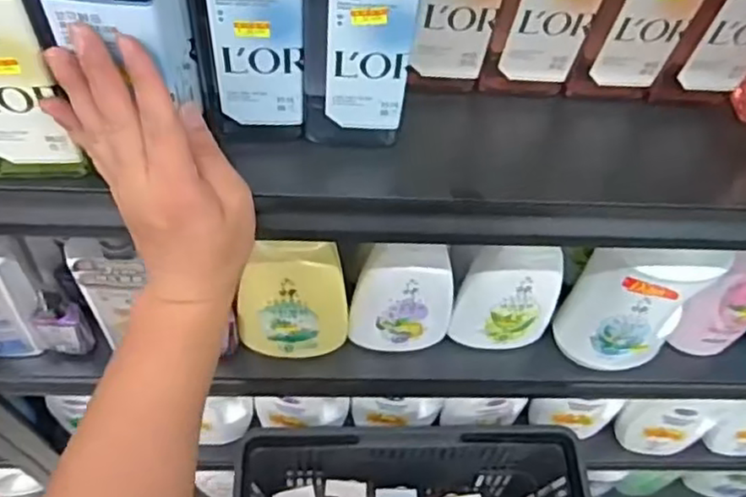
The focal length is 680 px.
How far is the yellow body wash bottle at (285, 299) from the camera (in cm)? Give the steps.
Edges: (292, 240), (292, 358)
Physical size ~ 11.9 cm
Apparent size = 358 - 240 = 118 px
Depth = focal length * physical size / apparent size = 680 * 11.9 / 118 = 68.6 cm
